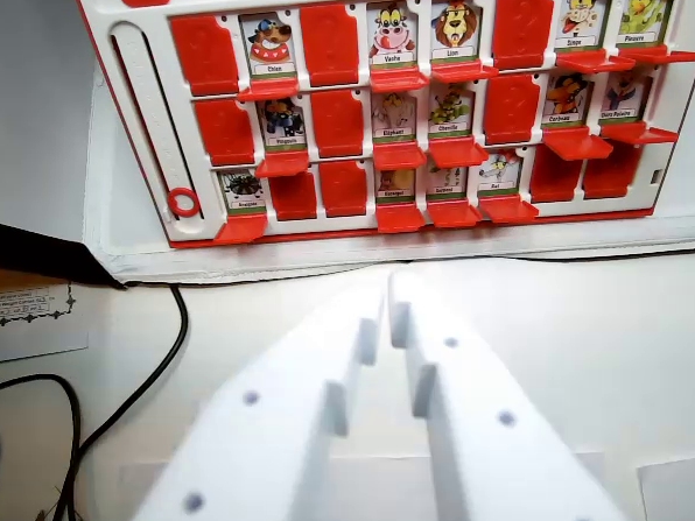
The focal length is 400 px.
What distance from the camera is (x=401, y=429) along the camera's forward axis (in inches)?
10.27

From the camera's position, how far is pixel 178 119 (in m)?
0.218

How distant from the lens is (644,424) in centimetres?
25.4

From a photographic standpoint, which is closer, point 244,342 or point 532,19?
point 532,19

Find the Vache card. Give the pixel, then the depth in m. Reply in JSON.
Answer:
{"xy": [391, 36], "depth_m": 0.205}

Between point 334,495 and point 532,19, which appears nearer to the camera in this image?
point 532,19

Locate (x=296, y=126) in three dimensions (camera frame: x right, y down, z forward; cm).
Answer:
(-2.9, -7.8, 23.1)

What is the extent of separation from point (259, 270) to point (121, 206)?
0.357ft

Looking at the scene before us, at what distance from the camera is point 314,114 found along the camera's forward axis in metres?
0.220

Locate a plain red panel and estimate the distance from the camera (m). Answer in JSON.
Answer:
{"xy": [329, 42], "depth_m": 0.200}

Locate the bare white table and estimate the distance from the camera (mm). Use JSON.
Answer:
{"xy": [620, 328], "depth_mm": 265}

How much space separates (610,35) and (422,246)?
15.1cm

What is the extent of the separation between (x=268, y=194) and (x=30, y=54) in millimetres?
164

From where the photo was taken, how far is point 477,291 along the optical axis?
0.272 meters

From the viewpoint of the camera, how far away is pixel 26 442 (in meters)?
0.261

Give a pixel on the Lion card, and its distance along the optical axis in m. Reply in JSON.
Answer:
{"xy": [455, 32], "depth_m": 0.204}

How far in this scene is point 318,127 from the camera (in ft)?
0.736

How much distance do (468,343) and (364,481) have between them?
0.217 m

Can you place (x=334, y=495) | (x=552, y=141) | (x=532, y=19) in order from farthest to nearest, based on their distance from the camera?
(x=334, y=495) > (x=552, y=141) > (x=532, y=19)

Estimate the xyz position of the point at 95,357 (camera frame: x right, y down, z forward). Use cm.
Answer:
(-16.8, 6.5, 27.2)

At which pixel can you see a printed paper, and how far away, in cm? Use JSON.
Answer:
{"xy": [14, 310], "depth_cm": 27.9}

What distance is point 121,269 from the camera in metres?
0.274

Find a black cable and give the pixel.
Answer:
[182,325]
